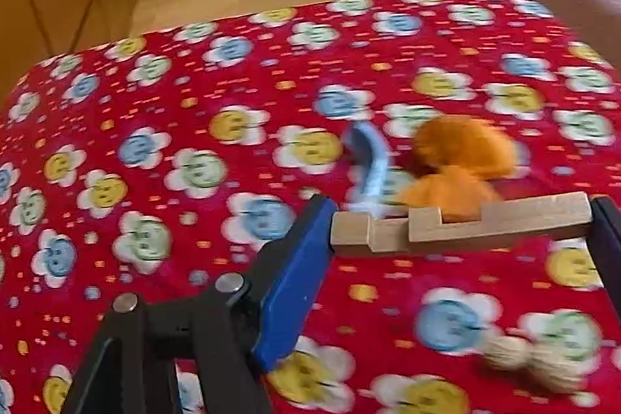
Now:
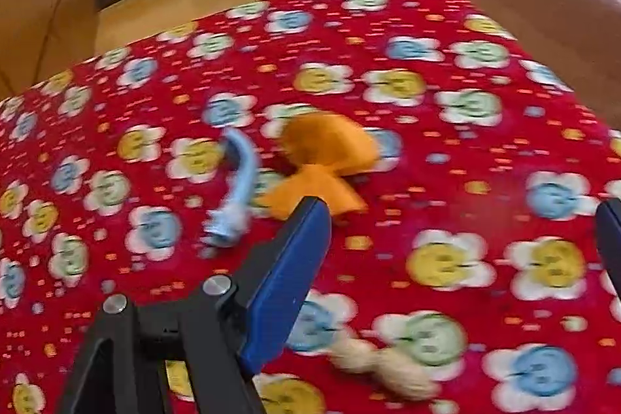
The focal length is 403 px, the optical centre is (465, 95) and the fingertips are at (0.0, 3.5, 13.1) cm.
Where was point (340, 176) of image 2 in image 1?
[484, 180]
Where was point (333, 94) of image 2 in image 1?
[455, 100]
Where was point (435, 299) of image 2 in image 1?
[574, 298]
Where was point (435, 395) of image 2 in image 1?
[579, 387]
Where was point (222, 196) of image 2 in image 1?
[346, 190]
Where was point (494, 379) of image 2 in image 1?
out of view
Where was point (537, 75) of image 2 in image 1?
out of view
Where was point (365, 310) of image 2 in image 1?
[510, 309]
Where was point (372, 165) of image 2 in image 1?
[512, 171]
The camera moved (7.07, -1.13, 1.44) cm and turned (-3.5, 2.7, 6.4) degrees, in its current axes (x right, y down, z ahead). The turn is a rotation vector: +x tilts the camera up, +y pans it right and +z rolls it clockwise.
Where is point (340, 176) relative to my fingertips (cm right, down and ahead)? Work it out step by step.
Match in image 1: (484, 180)
Lens distortion: small
Without the rotation = (484, 180) rotated by (3.5, -2.7, -6.4) degrees = (473, 153)
Disparity in x = 473 - 340 = 133 px
Pixels from centre = 473 - 465 = 8 px
Depth = (focal length × move right - pixels from centre × move ahead) / disparity = (403 × 7.07 - 8 × 1.44) / 133 = (2849.21 - 11.52) / 133 = 2837.69 / 133 = 21.3 cm
Right of the camera ≈ -7.0 cm
Down from the camera ≈ 4.6 cm
From the fingertips = (right, down, depth) - fingertips = (-7.0, 4.6, 21.3) - (0.0, 3.5, 13.1) = (-7.0, 1.1, 8.2) cm
Between the fingers? no
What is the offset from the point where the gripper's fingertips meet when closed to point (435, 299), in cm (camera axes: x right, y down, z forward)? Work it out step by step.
Match in image 1: (574, 298)
Lens distortion: too large to triangulate
Depth ≈ 17.3 cm
Right of the camera ≈ -1.4 cm
Down from the camera ≈ 9.7 cm
From the fingertips = (right, down, depth) - fingertips = (-1.4, 9.7, 17.3) - (0.0, 3.5, 13.1) = (-1.4, 6.2, 4.2) cm
Between the fingers? no
